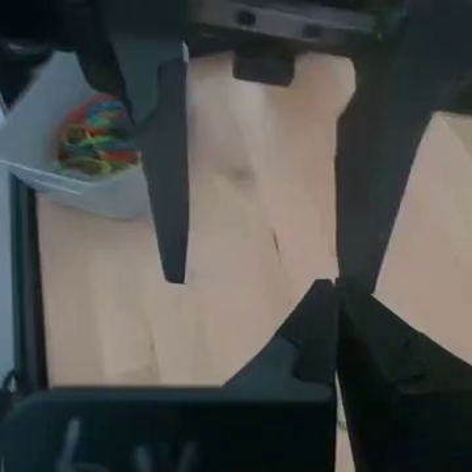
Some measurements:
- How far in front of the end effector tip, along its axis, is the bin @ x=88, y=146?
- roughly 34.9 centimetres
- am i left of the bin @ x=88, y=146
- no
